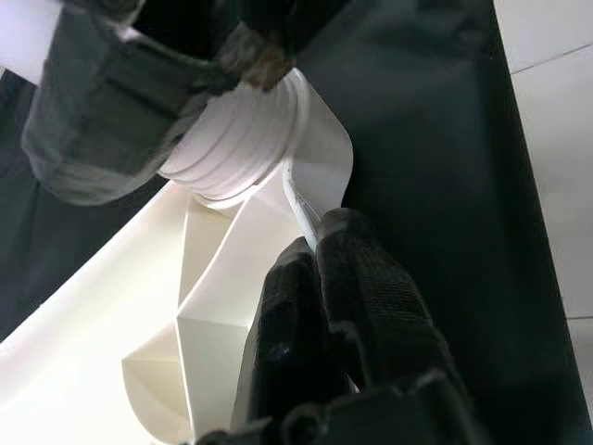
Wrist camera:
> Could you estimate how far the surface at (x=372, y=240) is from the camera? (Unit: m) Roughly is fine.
around 0.07 metres
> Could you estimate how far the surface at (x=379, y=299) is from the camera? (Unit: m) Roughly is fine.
around 0.06 metres
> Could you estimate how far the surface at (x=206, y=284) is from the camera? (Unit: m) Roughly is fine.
around 0.12 metres
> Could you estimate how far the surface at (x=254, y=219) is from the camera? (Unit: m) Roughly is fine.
around 0.11 metres
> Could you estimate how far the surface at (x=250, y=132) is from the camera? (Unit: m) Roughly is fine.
around 0.10 metres
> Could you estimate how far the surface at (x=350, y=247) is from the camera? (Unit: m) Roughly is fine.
around 0.07 metres
